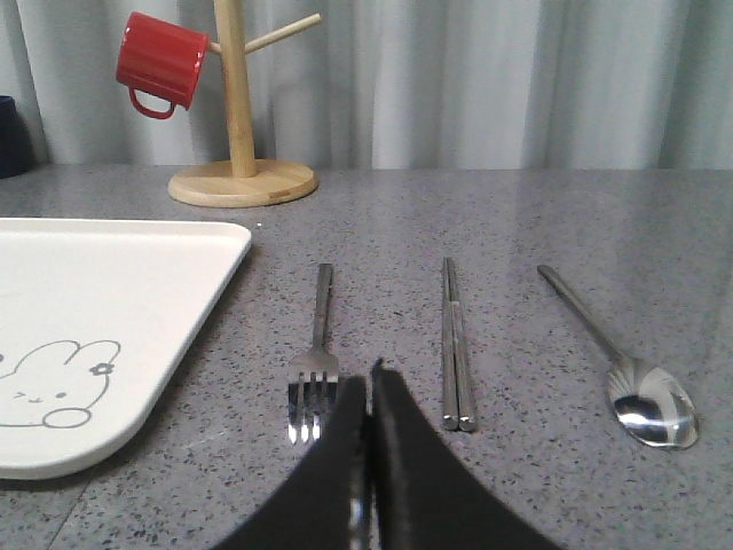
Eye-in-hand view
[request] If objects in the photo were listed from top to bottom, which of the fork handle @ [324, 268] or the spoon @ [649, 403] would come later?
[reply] the spoon
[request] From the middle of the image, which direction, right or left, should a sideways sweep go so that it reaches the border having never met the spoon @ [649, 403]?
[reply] left
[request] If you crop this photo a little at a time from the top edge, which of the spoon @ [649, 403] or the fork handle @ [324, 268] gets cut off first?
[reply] the fork handle
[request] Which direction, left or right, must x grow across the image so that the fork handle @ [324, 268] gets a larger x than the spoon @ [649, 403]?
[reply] left
